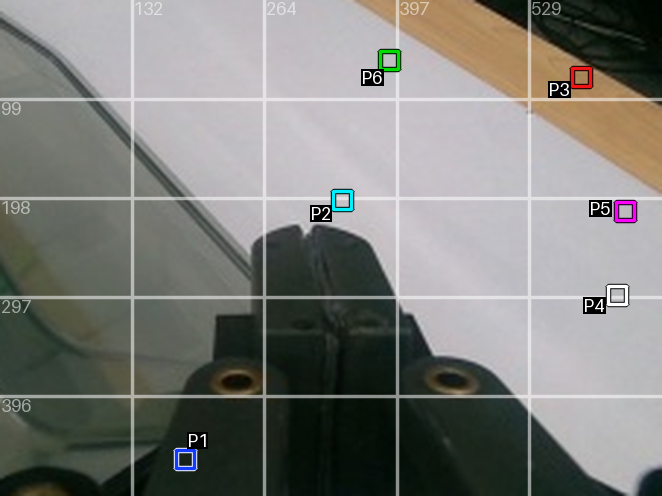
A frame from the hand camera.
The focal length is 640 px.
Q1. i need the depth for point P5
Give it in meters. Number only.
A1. 0.305

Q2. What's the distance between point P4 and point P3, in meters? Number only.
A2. 0.191

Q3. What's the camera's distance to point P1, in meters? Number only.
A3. 0.058

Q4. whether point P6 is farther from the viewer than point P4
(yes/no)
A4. yes

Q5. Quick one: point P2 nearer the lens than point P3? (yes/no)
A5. yes

